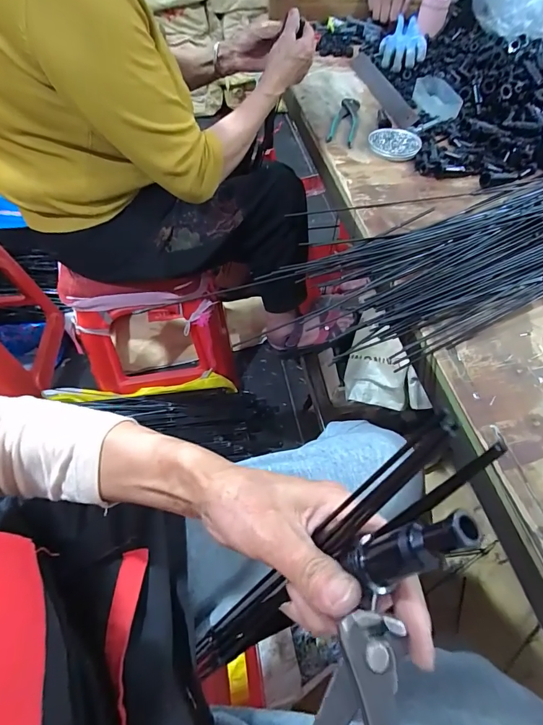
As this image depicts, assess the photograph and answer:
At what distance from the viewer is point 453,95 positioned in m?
0.68

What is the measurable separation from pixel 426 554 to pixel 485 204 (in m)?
0.56

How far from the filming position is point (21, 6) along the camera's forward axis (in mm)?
420

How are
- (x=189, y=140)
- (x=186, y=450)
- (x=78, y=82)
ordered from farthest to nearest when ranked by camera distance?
(x=189, y=140) > (x=78, y=82) > (x=186, y=450)

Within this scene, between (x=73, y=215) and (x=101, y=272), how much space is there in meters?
0.14

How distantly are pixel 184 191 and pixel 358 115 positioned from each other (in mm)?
358

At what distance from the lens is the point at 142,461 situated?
0.951 ft

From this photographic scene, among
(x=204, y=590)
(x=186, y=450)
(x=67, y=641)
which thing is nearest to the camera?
(x=186, y=450)

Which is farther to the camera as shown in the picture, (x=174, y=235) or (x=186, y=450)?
(x=174, y=235)

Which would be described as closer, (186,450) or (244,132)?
(186,450)

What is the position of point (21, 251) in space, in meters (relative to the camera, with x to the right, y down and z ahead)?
(-0.819, -0.370, 1.311)

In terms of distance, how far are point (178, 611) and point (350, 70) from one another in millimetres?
992

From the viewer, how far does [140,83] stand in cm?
49.7

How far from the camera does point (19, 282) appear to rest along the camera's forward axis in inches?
42.07

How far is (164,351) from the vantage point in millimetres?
1248

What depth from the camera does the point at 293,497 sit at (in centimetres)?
23.0

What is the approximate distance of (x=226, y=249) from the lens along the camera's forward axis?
757 mm

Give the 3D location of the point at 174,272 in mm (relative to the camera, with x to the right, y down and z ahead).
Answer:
(-189, -178, 763)

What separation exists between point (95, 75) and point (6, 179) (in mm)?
245

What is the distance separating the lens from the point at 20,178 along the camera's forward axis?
23.78 inches

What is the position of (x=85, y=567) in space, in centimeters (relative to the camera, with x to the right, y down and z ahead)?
(-16.3, 17.9, 36.6)

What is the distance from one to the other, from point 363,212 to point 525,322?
0.838ft

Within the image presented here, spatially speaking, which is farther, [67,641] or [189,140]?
[189,140]
